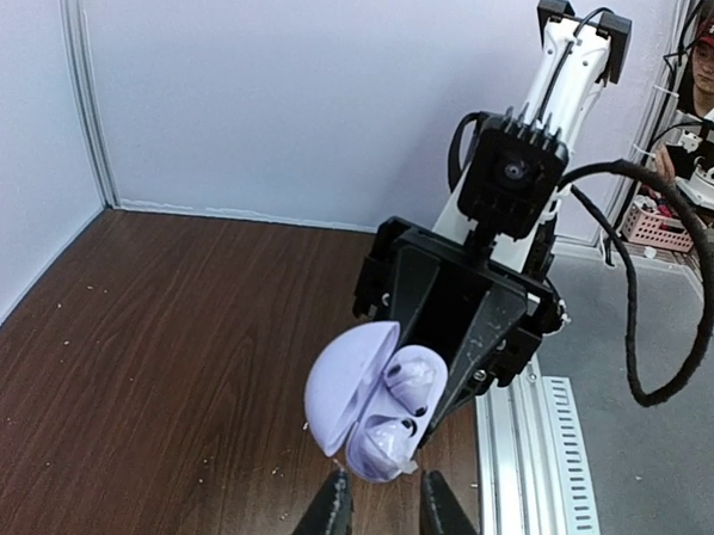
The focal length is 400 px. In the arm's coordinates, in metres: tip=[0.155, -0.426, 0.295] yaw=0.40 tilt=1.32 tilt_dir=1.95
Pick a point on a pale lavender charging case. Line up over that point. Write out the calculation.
Pale lavender charging case: at (351, 405)
Going straight down, the gripper lands: below the picture
Error right in the picture ≈ -0.010 m
Error up in the picture ≈ 0.026 m
Picture right, in the arm's axes = (cos(yaw), sin(yaw)) = (cos(0.40), sin(0.40)) = (0.921, 0.389)
Picture up, in the arm's axes = (-sin(yaw), cos(yaw)) = (-0.389, 0.921)
Move = error right * picture right + error up * picture up = -0.010 * (0.921, 0.389) + 0.026 * (-0.389, 0.921) = (-0.019, 0.020) m
New position = tip + move = (0.155, -0.426) + (-0.019, 0.020) = (0.136, -0.406) m
Length of the move = sqrt((-0.019)^2 + 0.020^2) = 0.028 m
Lined up before the move (within 0.02 m)? 0.028 >= 0.02, so no
